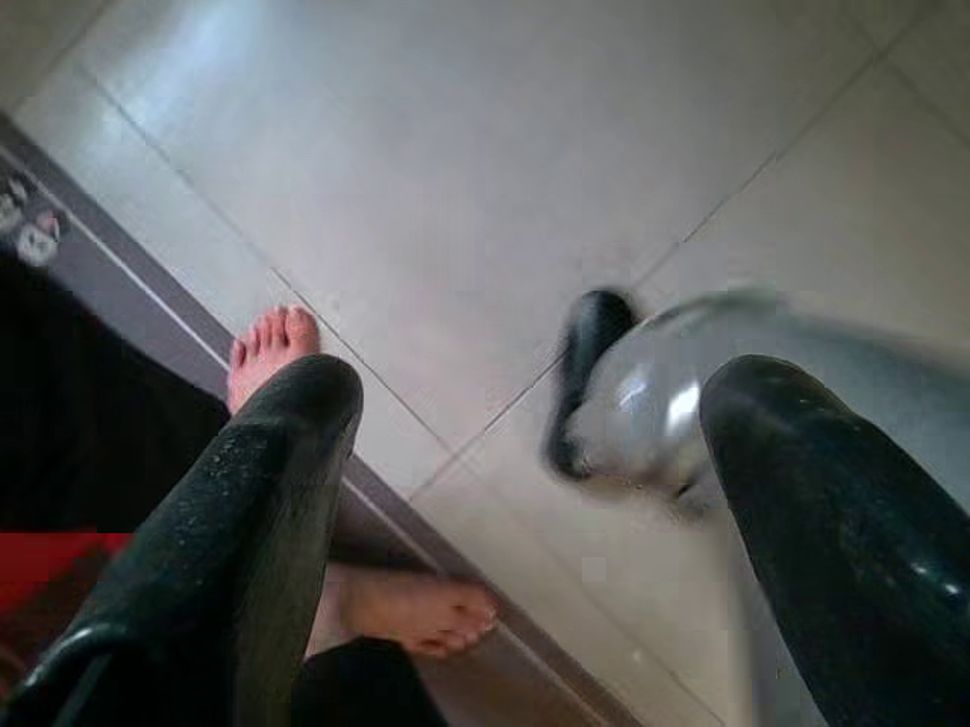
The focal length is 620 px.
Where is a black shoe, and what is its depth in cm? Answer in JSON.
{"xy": [600, 318], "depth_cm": 58.5}
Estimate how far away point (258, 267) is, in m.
0.67
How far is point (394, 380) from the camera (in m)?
0.65
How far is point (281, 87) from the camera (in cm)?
64.1
